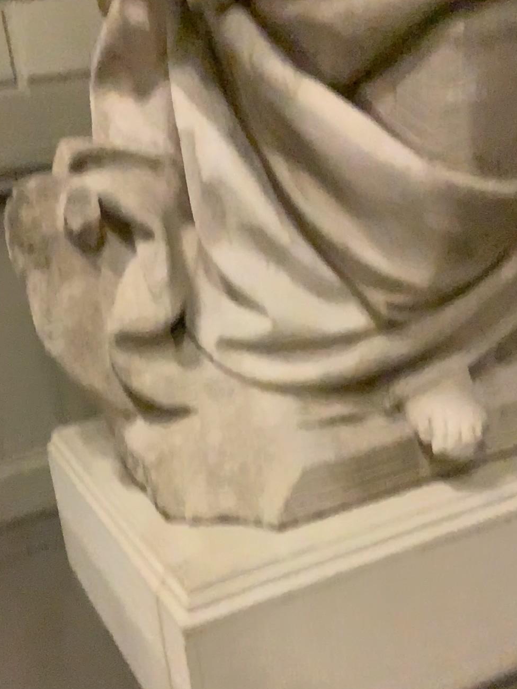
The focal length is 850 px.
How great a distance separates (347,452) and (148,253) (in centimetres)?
65

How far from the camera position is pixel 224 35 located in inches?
68.7

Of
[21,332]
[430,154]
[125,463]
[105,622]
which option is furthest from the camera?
[21,332]

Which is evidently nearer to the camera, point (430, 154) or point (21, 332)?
point (430, 154)

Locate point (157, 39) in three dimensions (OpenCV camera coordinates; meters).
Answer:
(-0.24, -0.71, 2.00)

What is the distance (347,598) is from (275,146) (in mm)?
960

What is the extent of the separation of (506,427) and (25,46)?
7.47 ft

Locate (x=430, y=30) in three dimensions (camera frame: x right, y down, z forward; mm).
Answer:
(297, -541, 1510)

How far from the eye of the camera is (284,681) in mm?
1741

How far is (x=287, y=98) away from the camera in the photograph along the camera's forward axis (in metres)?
1.68

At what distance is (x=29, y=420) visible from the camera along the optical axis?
3.15 meters

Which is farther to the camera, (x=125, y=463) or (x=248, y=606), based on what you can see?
(x=125, y=463)

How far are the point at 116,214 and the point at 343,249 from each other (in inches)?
24.2

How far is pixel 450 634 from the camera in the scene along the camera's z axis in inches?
75.7

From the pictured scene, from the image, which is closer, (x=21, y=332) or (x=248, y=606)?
(x=248, y=606)

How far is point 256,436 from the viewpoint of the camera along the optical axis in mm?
1903

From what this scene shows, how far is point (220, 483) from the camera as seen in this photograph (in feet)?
6.20

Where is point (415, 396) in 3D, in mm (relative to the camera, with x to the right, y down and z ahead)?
(352, 118, 1920)

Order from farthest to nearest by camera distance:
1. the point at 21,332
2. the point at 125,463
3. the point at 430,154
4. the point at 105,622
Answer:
1. the point at 21,332
2. the point at 105,622
3. the point at 125,463
4. the point at 430,154

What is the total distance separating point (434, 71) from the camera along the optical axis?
152 cm

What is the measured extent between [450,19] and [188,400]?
3.16ft

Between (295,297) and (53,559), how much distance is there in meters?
1.38

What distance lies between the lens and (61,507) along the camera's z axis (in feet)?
8.24
